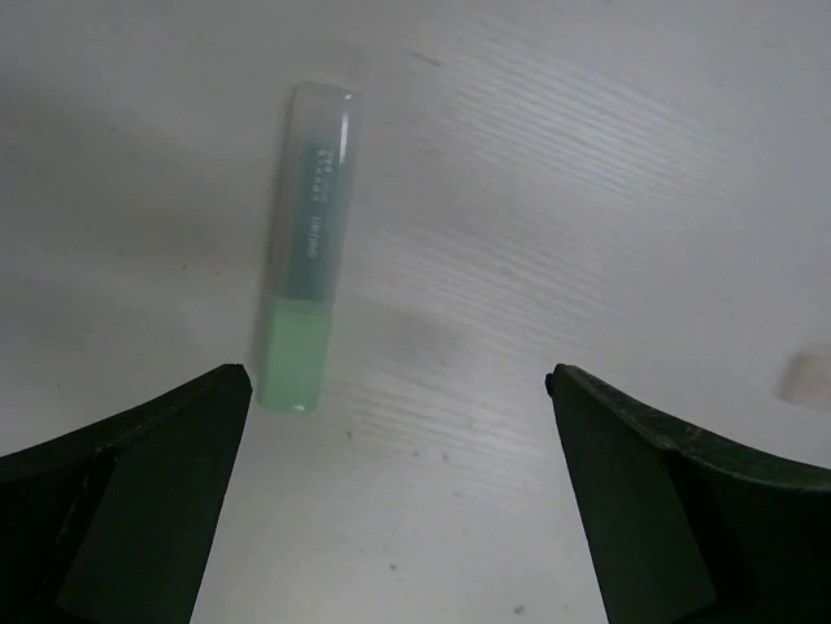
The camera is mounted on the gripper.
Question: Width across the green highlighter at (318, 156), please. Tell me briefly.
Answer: Best guess: 0.9in.

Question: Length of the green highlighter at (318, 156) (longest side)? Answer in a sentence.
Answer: I make the green highlighter at (318, 156) about 4.6in.

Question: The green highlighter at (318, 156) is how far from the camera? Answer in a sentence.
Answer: The depth is 6.9in.

